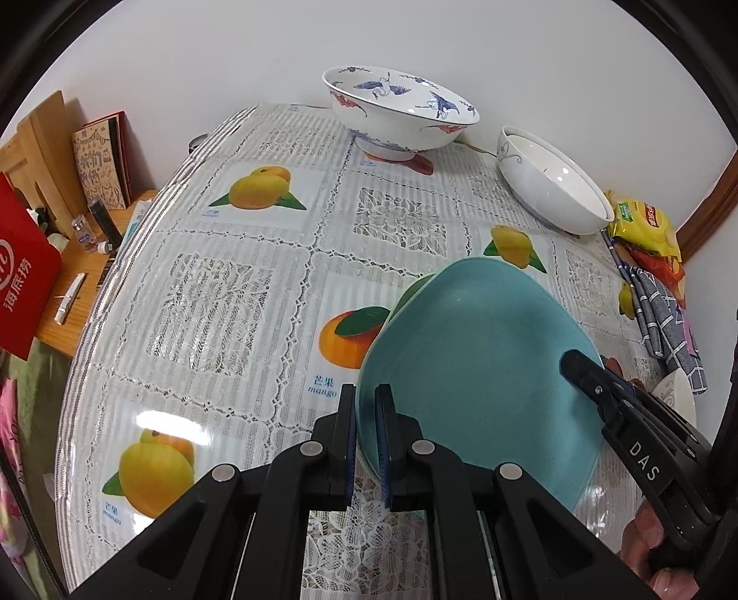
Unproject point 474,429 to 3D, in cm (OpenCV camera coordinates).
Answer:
(6.1, 6.0, 14.1)

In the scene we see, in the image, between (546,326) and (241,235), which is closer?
(546,326)

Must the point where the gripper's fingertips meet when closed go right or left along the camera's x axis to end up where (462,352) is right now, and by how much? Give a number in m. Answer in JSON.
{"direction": "right", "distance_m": 0.055}

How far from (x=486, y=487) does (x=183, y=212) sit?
10.97 inches

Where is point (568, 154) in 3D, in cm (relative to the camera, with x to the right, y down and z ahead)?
(35.2, -28.8, 33.2)

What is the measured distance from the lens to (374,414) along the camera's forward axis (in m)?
0.115

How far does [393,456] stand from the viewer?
7.4 cm

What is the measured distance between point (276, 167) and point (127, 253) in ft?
0.539

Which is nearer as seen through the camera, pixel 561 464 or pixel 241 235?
pixel 561 464

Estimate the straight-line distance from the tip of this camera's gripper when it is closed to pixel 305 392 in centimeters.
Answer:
4.6

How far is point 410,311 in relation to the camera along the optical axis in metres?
0.137

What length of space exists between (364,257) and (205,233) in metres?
0.130

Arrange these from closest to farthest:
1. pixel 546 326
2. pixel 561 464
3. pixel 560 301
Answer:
1. pixel 561 464
2. pixel 546 326
3. pixel 560 301

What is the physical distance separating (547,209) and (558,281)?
0.090 meters

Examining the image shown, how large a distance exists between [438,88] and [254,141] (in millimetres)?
248

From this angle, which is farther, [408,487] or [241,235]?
[241,235]

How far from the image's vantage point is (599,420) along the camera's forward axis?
121 mm

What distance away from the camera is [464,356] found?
0.152 m

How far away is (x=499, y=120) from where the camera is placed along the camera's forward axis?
0.319m

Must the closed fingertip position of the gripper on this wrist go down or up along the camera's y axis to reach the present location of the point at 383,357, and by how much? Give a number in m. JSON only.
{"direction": "up", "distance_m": 0.019}

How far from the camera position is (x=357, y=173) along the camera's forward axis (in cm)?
26.0

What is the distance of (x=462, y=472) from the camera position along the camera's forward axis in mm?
65

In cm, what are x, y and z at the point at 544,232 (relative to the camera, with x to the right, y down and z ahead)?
(22.2, -10.9, 28.7)

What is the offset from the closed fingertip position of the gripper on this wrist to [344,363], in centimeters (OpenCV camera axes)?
(-1.2, -0.9, 4.2)

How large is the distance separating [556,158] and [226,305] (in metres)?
0.496

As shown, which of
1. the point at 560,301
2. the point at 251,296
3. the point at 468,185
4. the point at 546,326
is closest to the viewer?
the point at 546,326

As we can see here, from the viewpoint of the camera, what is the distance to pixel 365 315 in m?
0.190
